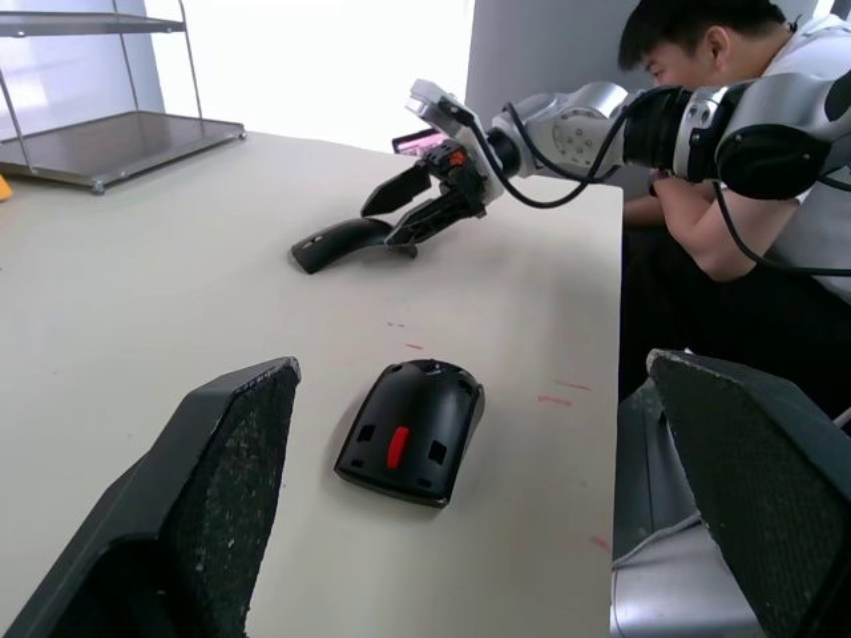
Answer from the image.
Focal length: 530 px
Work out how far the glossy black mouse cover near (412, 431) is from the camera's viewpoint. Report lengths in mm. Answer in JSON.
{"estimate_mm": 250}
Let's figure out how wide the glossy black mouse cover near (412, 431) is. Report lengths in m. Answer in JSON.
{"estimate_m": 0.057}
